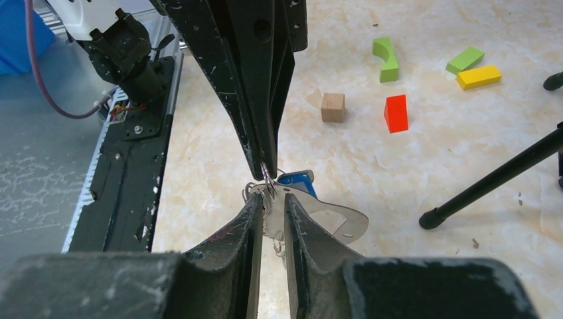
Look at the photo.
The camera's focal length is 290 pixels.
### If this photo were flipped left to right, which half would the green block seen at <470, 56> appear in, left or right?
left

### If objects are stored in an array ordered by image column, with index 0 at the left, which gets index 0: the green block seen at <470, 56> or the wooden cube seen at <333, 107>?
the wooden cube

### Which edge should a side-to-side scan start from, right or left, if the yellow block seen at <479, 76> is meant to come after the wooden cube seen at <333, 107>?
left

### Someone sharing the camera's viewpoint is told to glance toward the yellow block seen at <479, 76>. With 12 o'clock straight ahead, should they glance nearer 9 o'clock or 3 o'clock?
3 o'clock

### Want the red block seen at <396, 113> closer to the image centre? Push it from which side, right or left?
right

